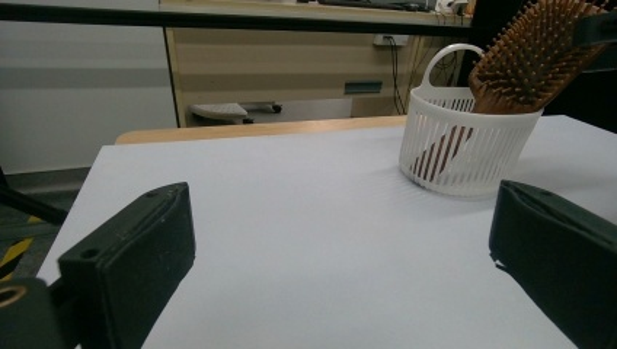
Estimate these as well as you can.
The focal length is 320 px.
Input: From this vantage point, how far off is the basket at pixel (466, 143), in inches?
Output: 11.9 in
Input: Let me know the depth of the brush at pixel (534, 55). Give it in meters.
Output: 0.304 m
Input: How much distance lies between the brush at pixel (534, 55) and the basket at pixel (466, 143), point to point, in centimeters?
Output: 10.9 cm
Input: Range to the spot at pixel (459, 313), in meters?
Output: 0.211 m
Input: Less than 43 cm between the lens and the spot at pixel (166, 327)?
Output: yes
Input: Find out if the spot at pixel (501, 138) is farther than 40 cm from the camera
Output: no
